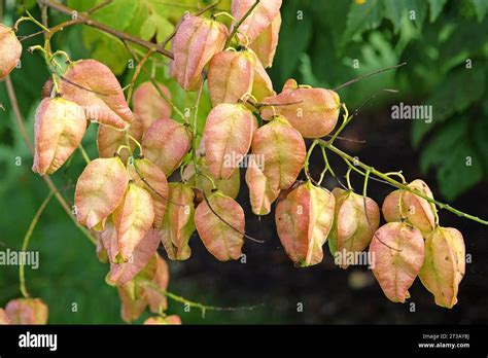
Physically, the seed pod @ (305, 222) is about 4.6 centimetres in length.
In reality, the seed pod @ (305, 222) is 3.1 centimetres wide.
